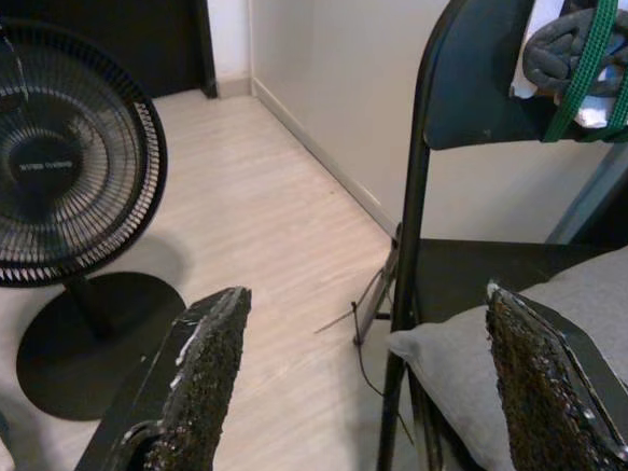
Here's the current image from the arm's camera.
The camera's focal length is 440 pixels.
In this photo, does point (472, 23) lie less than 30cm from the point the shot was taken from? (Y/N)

N.

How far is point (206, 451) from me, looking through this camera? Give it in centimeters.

Approximately 8.1cm.

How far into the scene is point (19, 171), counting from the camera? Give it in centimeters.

Approximately 53.6cm.

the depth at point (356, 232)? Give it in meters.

Approximately 1.103m.

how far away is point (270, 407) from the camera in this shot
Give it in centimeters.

Approximately 82.5cm.

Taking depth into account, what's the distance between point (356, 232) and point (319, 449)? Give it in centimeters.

Approximately 51.2cm.

